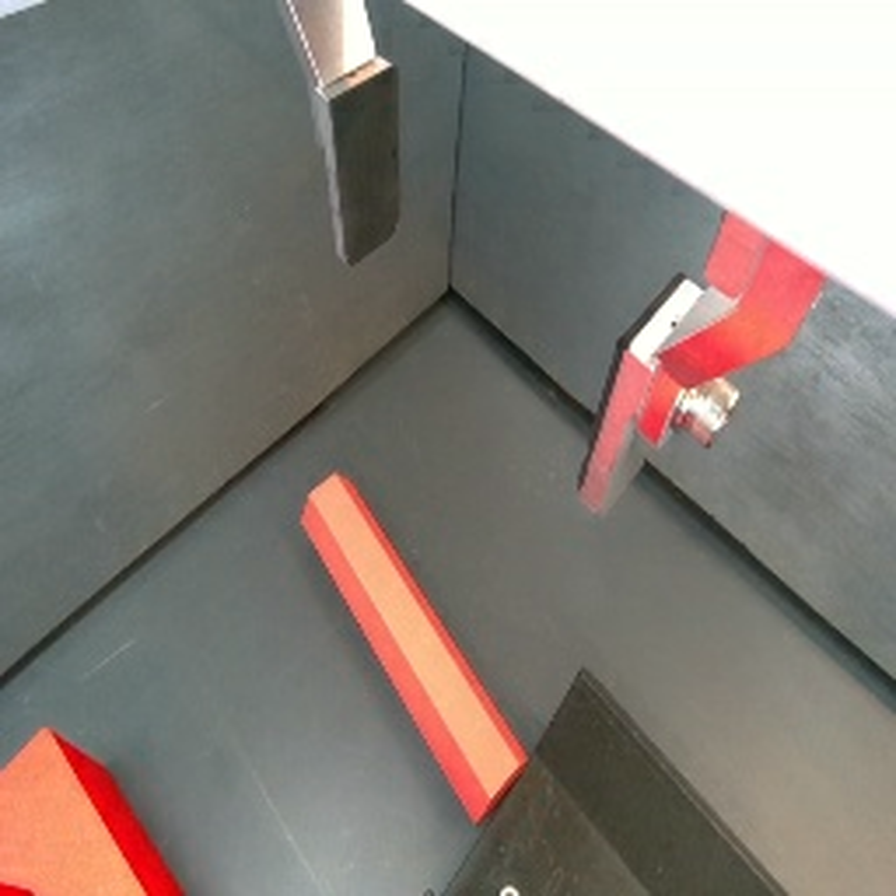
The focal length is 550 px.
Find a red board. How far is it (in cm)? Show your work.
Location: (477, 750)
Edge pixels: (382, 662), (442, 626)
Apparent size = √((442 - 382)² + (662 - 626)²) = 70 px
Real size ≈ 3.2 cm
Depth = focal length · real size / apparent size = 550 · 3.2 / 70 = 25.1 cm
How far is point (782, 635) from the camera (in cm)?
29.5
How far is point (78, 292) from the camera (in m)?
0.29
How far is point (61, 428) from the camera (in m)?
0.28
